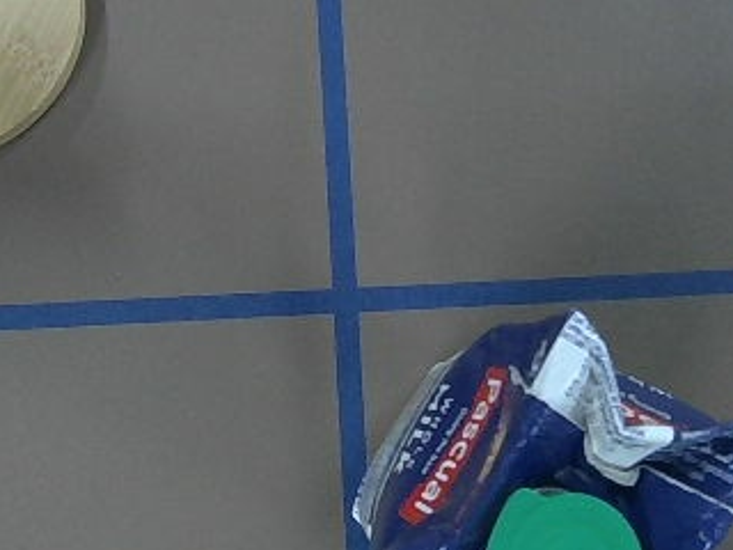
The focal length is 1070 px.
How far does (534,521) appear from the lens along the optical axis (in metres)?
0.225

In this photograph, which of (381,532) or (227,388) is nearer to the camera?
(381,532)

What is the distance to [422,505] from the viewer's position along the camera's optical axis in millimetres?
276

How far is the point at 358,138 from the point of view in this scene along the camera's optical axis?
44.2 cm

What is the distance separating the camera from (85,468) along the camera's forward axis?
1.360ft

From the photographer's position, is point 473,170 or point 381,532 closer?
point 381,532

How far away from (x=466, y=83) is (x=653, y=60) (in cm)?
8.0

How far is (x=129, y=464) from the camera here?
416mm

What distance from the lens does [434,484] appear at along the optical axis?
27.7 cm

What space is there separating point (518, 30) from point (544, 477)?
0.264 metres

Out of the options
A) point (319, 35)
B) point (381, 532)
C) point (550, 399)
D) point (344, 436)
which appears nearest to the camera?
point (550, 399)

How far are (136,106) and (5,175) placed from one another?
0.059 metres

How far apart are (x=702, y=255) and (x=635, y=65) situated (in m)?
0.085

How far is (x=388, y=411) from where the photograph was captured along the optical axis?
0.423 metres

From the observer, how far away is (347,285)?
0.431 m

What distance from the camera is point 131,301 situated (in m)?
0.426

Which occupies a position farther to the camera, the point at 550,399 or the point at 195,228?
the point at 195,228

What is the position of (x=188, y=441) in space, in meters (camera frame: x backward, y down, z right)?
(-0.418, 0.066, -0.070)

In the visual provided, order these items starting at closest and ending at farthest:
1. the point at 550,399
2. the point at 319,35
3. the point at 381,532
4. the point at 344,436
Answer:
the point at 550,399 < the point at 381,532 < the point at 344,436 < the point at 319,35

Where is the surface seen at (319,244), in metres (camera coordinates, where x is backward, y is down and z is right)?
(-0.433, -0.012, -0.019)

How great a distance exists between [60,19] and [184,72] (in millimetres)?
52

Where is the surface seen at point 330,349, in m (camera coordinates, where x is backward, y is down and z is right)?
(-0.427, 0.030, -0.014)
